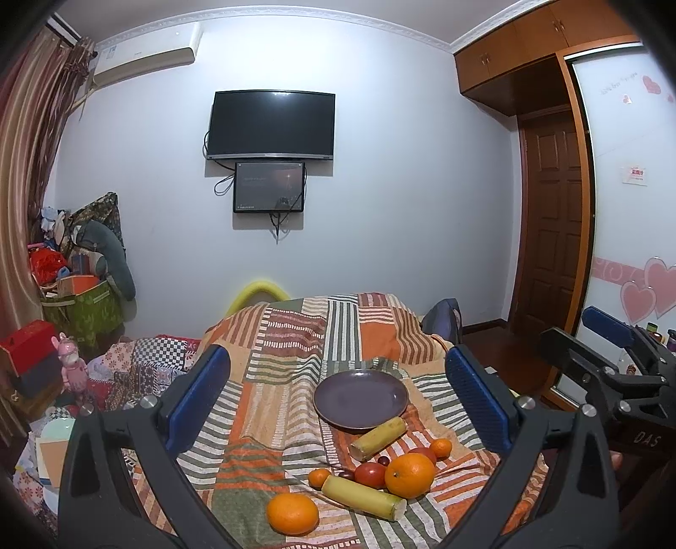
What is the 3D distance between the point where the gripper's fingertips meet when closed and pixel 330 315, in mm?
713

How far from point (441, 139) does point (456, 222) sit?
63.5 centimetres

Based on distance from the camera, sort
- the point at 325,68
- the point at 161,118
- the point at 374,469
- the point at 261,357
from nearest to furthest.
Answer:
the point at 374,469
the point at 261,357
the point at 161,118
the point at 325,68

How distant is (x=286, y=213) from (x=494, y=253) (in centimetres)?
173.2

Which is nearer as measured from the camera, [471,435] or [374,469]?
[374,469]

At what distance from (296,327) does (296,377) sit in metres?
0.20

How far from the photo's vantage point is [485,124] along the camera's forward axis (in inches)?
66.51

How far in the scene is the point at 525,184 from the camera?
1766 millimetres

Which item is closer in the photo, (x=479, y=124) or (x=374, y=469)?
(x=374, y=469)

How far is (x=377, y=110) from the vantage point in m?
1.46

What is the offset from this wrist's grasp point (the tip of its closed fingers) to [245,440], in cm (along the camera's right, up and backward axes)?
(-15.5, -24.3, -21.4)

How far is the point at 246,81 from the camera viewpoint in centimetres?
121.2

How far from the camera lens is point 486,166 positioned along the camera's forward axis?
176.5 cm

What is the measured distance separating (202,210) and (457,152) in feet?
5.92

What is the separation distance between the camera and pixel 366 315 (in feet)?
2.82

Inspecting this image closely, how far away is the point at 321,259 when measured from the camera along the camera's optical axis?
1.57m

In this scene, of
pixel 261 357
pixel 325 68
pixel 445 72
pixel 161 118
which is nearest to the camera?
pixel 261 357

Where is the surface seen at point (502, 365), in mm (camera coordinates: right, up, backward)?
(1218, -694, -1568)

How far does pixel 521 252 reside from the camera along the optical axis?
1898 mm

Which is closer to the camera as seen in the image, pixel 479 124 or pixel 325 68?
pixel 325 68

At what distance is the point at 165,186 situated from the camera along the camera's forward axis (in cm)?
122.9

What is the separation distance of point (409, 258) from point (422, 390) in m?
1.31

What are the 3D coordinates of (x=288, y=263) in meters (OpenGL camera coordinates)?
(-0.299, 0.052, -1.527)

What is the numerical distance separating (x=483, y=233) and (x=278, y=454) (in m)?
2.09

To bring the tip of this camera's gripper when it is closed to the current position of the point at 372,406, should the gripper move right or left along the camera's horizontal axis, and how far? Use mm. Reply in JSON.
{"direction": "right", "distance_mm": 67}

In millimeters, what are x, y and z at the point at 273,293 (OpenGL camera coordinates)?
(-391, -126, -1505)

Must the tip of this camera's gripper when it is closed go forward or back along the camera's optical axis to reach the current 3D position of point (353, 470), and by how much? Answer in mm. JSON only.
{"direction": "forward", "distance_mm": 176}
